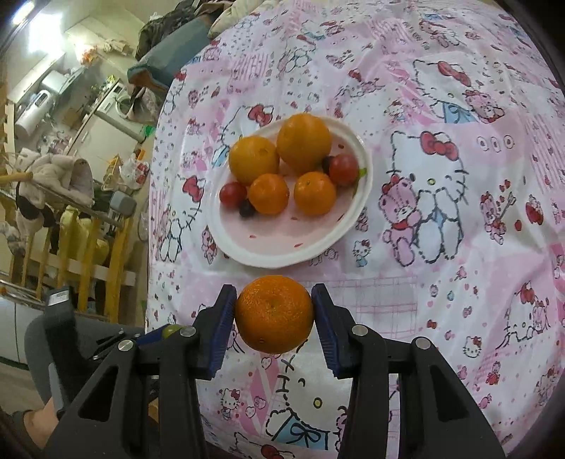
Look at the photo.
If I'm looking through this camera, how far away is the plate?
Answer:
approximately 21 cm
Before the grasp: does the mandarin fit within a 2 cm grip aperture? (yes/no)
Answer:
no
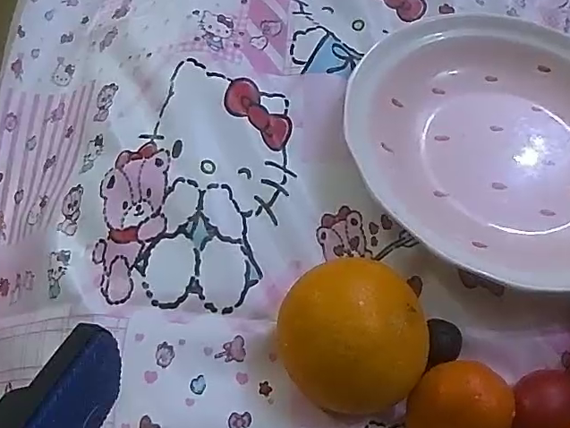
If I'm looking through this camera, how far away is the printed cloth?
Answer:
approximately 30 cm
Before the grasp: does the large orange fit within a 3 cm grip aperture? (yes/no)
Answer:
no
